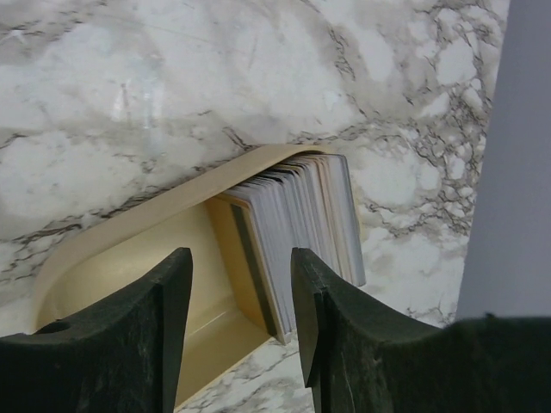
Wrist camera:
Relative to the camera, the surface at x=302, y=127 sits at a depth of two hundred fifty-eight millimetres.
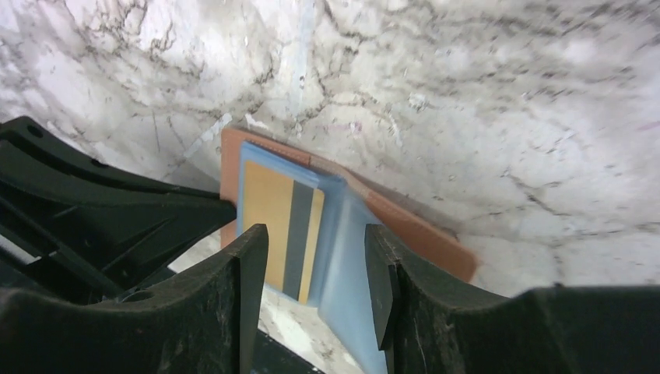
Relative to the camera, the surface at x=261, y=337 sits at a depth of two hundred eighty-five millimetres.
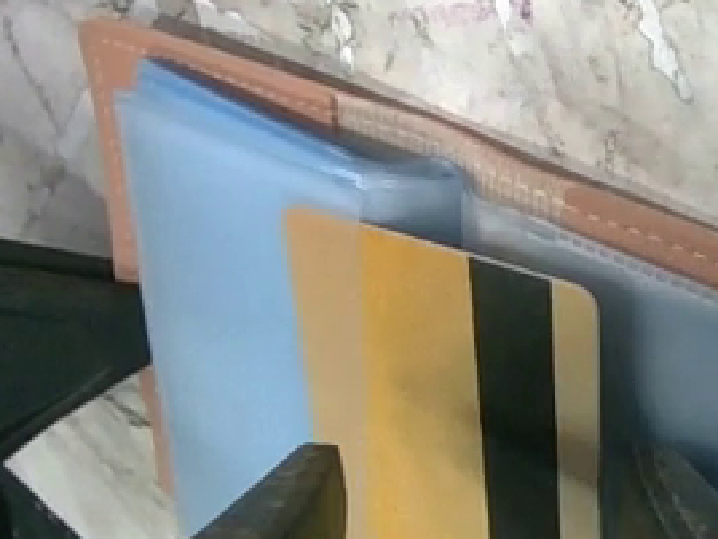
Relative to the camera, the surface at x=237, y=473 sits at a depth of two hundred eleven millimetres.
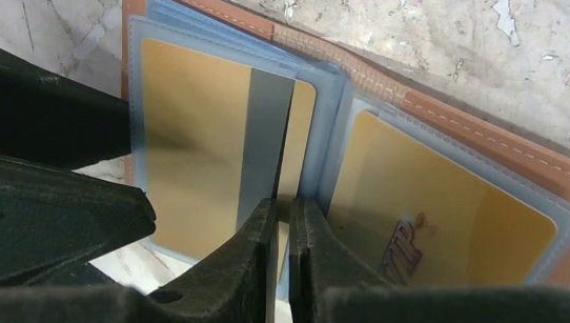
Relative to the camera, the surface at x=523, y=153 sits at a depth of one hundred six millimetres.
